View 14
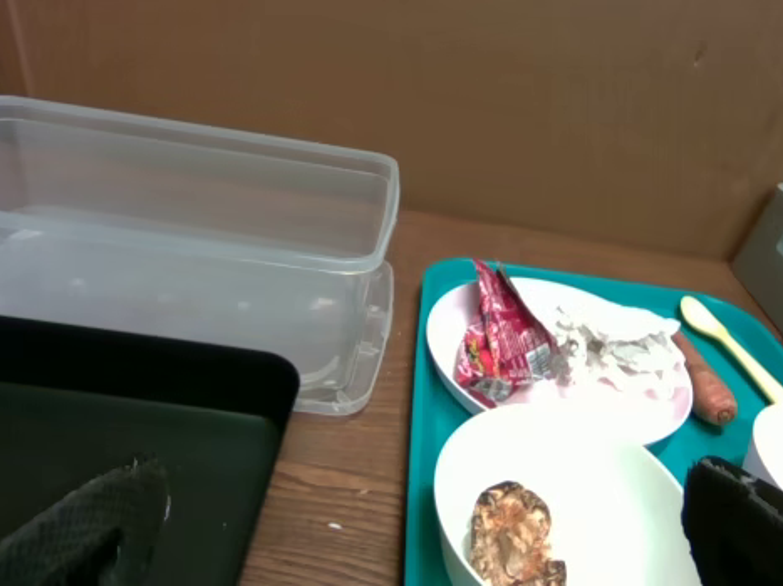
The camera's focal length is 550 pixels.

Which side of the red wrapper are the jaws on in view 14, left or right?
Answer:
left
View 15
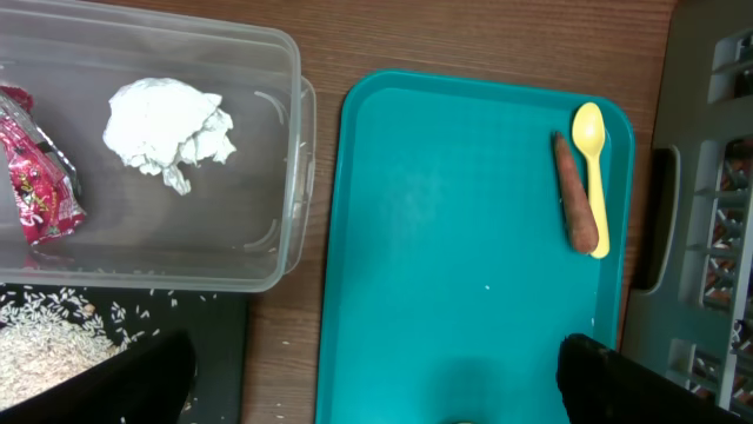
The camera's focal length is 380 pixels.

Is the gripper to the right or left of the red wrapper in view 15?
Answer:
right
